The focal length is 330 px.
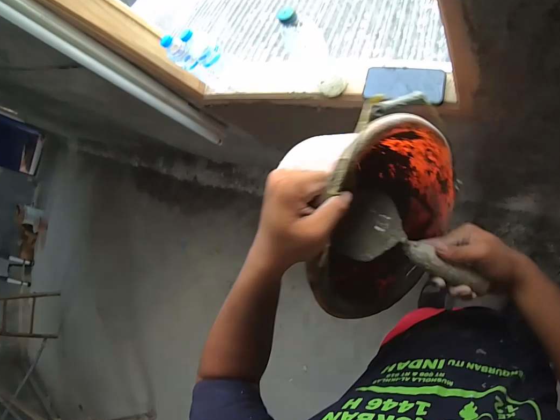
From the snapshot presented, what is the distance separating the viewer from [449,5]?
0.29m

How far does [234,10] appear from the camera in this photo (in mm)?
2351

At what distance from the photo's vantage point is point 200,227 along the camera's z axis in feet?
6.61

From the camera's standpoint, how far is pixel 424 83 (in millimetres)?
607

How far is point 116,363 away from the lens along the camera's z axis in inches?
86.96

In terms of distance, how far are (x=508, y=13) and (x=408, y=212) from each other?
368 mm

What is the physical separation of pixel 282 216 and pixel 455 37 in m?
0.32

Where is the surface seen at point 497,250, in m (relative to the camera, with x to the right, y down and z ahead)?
(0.272, 0.056, 0.349)

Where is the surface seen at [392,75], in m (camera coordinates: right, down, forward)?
(0.230, -0.277, 0.613)

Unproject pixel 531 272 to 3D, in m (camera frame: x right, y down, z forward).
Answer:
(0.317, 0.086, 0.326)

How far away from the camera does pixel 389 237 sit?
0.39m

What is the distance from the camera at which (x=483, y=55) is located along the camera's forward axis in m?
0.35

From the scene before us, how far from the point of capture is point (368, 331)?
1.46 meters

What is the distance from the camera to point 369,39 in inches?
64.86

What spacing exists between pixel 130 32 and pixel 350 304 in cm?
74.1
